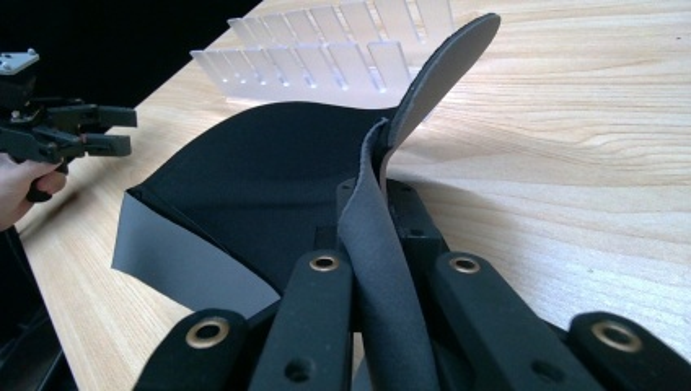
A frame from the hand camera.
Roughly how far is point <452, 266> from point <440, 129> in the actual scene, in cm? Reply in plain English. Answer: Going straight from point <452, 266> to point <440, 129> covers 19.8 cm.
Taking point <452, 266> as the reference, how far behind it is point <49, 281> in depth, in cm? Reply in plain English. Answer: The depth offset of point <49, 281> relative to point <452, 266> is 26.8 cm.
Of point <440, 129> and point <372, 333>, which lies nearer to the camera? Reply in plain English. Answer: Of point <440, 129> and point <372, 333>, the camera is closer to point <372, 333>.
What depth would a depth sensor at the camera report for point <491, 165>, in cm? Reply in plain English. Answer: The distance from the camera to point <491, 165> is 21.6 cm.
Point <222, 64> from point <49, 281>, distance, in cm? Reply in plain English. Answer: The Euclidean distance from point <222, 64> to point <49, 281> measures 27.8 cm.
